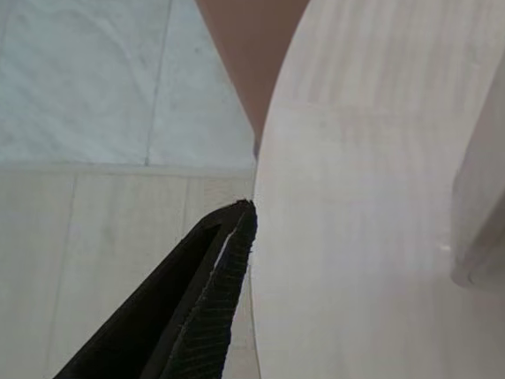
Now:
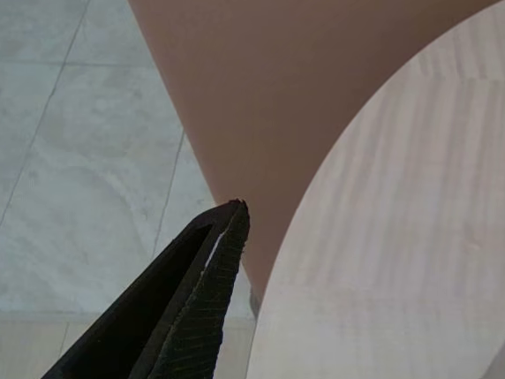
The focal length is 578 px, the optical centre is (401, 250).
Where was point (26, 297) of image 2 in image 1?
[32, 147]
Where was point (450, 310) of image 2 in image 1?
[448, 127]
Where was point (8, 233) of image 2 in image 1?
[5, 82]
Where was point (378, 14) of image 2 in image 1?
out of view
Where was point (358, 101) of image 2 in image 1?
out of view
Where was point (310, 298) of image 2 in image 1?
[312, 113]
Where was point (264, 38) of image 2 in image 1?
out of view
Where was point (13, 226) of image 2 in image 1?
[9, 74]
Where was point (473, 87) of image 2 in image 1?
out of view
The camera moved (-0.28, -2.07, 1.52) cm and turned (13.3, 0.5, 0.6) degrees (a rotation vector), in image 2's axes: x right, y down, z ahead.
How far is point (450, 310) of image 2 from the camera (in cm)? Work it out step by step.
In image 1: (448, 127)
Lens distortion: small
With the camera's turn undone = (448, 127) rotated by (-13.3, -0.5, -0.6) degrees = (441, 263)
Disparity in y = 263 − 310 = -47 px
Pixels from centre = 263 − 250 = 13 px
Depth = (focal length × move down − pixels from centre × move ahead) ÷ disparity = (578 × (-2.07) − 13 × 1.52) ÷ (-47) = (-1196.46 − 19.76) ÷ (-47) = -1216.22 ÷ (-47) = 25.9 cm
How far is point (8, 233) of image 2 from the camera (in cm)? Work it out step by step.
In image 1: (5, 82)
Lens distortion: small
With the camera's turn undone = (5, 82) rotated by (-13.3, -0.5, -0.6) degrees = (12, 224)
Disparity in y = 224 − 233 = -9 px, too small to triangulate
Depth by eye ≈ 110.6 cm
